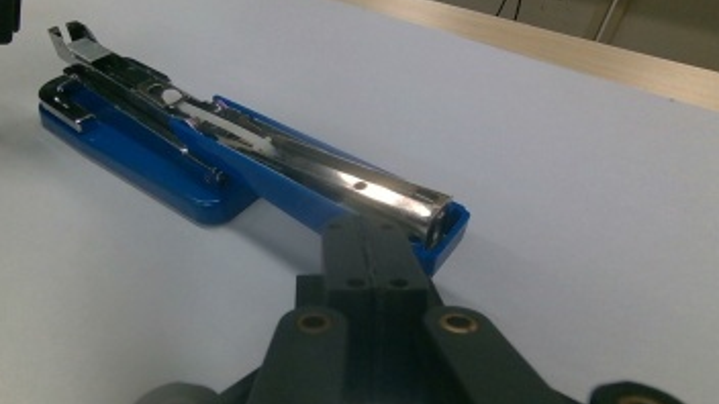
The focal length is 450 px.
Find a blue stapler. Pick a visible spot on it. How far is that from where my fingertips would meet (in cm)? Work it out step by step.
Where the fingertips would meet: pixel (353, 249), depth ≈ 11.2 cm
Blue stapler: pixel (211, 158), depth ≈ 16.7 cm
Ahead = object depth − fingertip depth = 16.7 − 11.2 = 5.5 cm
Right of the fingertips ≈ -4.9 cm
Down from the fingertips ≈ -3.1 cm
Distance = √(ahead² + right² + down²) = √(5.5² + (-4.9)² + (-3.1)²) = 8.0 cm
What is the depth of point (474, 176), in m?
0.193
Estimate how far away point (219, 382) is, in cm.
13.1
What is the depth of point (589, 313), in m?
0.145
